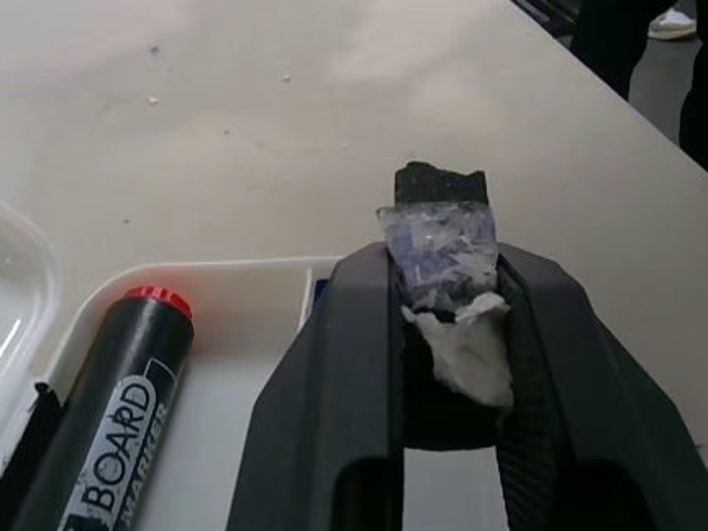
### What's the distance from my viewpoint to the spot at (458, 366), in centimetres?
That's 8 cm.

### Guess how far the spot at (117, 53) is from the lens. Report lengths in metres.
Estimated at 0.28 m.

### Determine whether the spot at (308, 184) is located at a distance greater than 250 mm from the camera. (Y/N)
N

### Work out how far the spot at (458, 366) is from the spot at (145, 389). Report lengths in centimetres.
Estimated: 8 cm.

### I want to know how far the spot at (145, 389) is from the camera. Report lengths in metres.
Close to 0.13 m.

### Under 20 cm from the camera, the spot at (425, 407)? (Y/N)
Y

